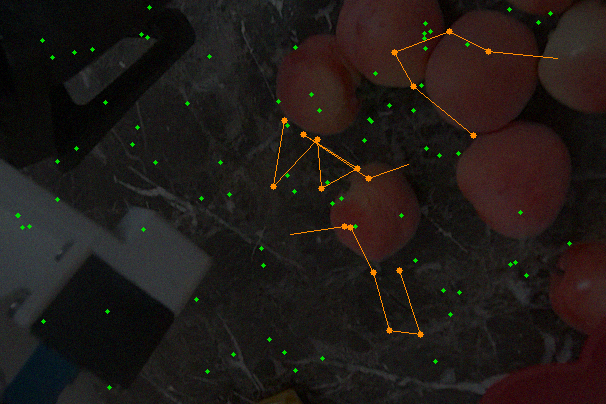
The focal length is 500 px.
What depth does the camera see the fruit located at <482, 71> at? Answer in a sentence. In camera coordinates, the fruit located at <482, 71> has a depth of 17.6 cm.
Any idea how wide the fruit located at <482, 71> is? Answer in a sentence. The width across the fruit located at <482, 71> works out to 3.8 cm.
